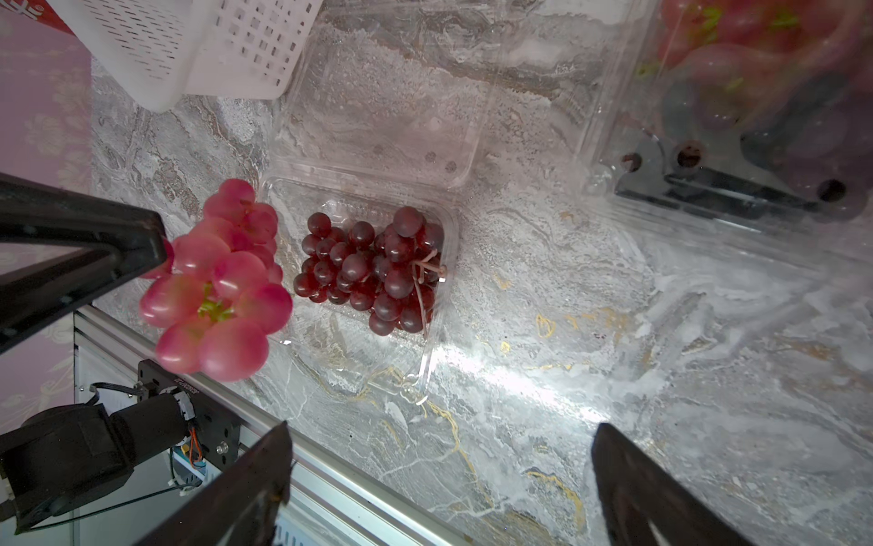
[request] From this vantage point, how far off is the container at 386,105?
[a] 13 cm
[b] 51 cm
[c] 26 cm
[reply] [c] 26 cm
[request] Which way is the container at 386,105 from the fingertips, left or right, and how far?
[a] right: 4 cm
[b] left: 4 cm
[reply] [b] left: 4 cm
